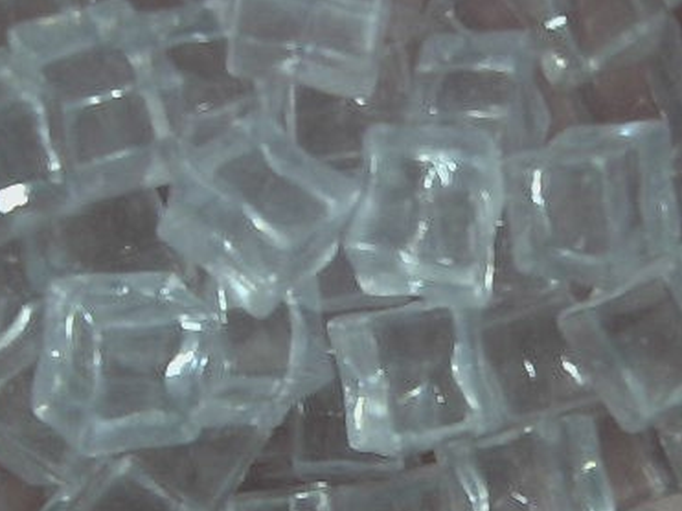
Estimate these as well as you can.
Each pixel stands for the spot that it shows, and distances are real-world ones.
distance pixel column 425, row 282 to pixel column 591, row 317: 3 centimeters
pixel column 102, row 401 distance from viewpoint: 15 centimeters
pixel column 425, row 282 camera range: 15 centimeters
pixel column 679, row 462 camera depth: 16 centimeters
